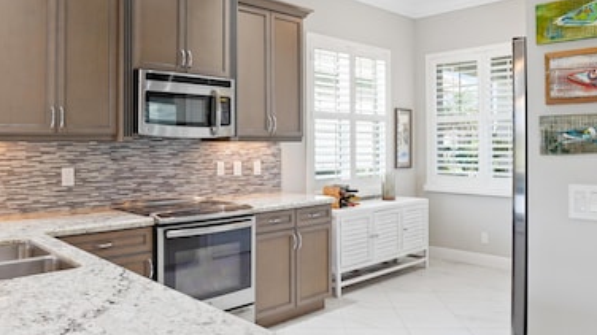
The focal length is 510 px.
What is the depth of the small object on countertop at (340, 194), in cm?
484.8
